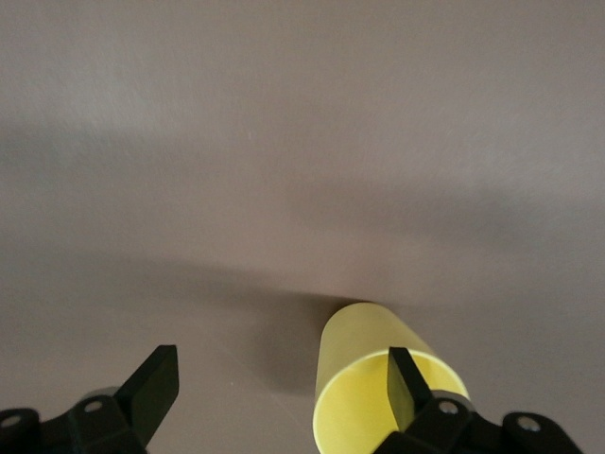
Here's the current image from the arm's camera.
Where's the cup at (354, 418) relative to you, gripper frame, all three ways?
3.8 centimetres to the right, 4.7 centimetres down and 3.8 centimetres forward, relative to the hand.
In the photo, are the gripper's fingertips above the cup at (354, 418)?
Yes.
